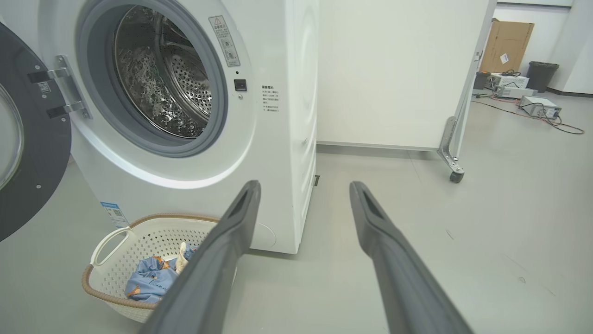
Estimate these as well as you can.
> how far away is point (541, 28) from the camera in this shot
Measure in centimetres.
215.7
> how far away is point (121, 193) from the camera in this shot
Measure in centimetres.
59.5
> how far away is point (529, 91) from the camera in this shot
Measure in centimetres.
201.8
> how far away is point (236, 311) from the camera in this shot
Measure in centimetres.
51.1
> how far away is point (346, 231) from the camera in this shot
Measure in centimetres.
71.0
